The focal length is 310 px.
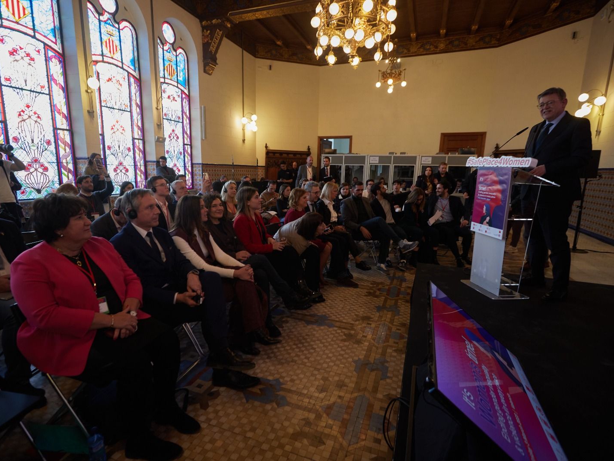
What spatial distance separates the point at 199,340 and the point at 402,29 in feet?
37.2

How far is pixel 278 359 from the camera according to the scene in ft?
7.63

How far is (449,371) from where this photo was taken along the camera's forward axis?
80 cm

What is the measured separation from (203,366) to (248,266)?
793 millimetres

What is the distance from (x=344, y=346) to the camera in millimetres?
2509

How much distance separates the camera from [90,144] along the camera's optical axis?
6023mm

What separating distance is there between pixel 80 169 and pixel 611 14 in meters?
11.7

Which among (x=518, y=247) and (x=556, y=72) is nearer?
(x=518, y=247)

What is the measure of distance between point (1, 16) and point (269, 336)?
6.61m

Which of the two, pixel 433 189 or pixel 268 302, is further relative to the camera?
pixel 433 189

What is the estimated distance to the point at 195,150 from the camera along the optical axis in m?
9.31

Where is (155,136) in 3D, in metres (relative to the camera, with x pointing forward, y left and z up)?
(7.64, 3.82, 2.38)

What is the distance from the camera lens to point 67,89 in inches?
228

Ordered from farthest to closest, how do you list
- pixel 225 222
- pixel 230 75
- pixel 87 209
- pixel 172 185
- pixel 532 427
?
pixel 230 75 → pixel 172 185 → pixel 225 222 → pixel 87 209 → pixel 532 427

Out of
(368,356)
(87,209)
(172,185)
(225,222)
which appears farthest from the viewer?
(172,185)

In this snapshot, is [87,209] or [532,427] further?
[87,209]

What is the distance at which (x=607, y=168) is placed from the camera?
6584 mm

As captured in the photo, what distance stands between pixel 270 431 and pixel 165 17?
9.28 m

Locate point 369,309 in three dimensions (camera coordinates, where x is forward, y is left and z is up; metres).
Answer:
(3.20, -0.64, -0.81)

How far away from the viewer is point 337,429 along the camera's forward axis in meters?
1.70

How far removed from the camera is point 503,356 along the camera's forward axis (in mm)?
1067

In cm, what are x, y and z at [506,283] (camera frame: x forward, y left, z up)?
(259, -163, -44)

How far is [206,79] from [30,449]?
967 centimetres
